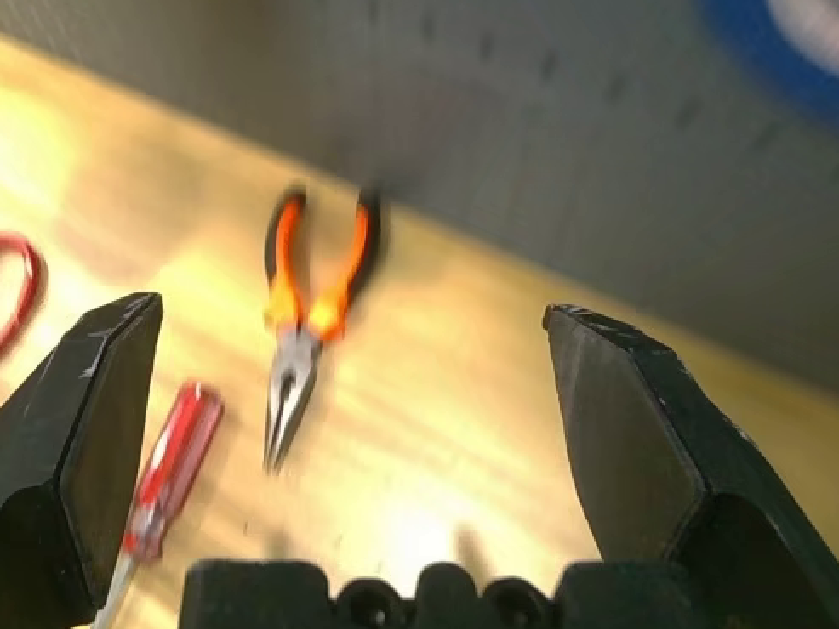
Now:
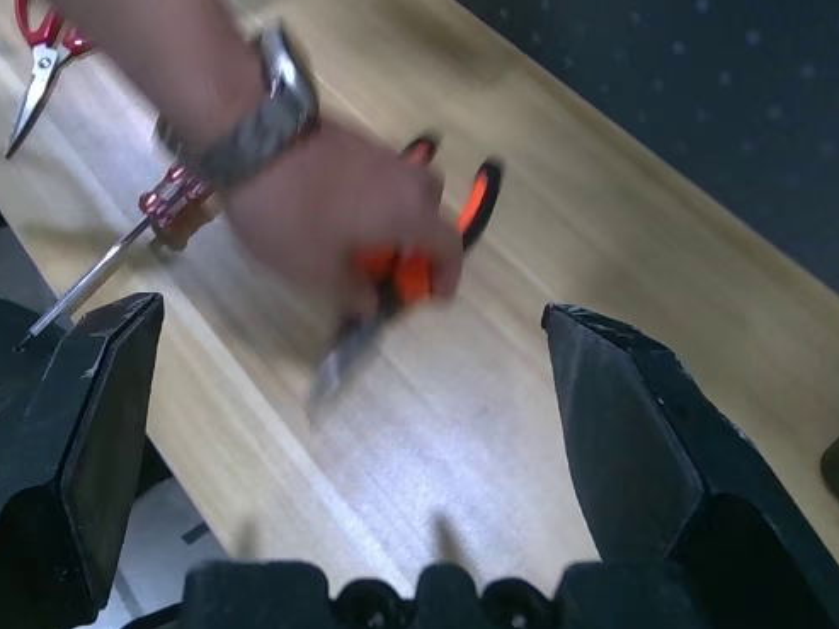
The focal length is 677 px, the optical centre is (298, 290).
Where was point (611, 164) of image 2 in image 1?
hidden
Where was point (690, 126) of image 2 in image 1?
[667, 276]
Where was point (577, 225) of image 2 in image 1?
hidden
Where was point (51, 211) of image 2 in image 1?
hidden
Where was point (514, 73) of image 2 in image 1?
[459, 250]
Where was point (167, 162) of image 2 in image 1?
hidden
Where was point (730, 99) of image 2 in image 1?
[707, 254]
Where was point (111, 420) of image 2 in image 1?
on the gripper
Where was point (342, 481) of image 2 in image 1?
out of view
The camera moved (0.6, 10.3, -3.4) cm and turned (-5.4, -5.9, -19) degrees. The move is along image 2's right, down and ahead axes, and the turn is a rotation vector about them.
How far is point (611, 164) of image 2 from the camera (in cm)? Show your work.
Same point in image 1: hidden, so can't triangulate
Depth ≈ 34.5 cm
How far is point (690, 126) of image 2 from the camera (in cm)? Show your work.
Same point in image 1: (667, 276)
Lens distortion: small
Without the rotation = (667, 276) rotated by (5.4, 5.9, 19) degrees = (755, 351)
Disparity in y = 351 − 126 = 225 px
Pixels from centre = 351 − 290 = 61 px
Depth = (focal length × move down − pixels from centre × move ahead) / disparity = (677 × 10.3 − 61 × (-3.4)) / 225 = (6973.1 − (-207.4)) / 225 = 7180.5 / 225 = 31.9 cm
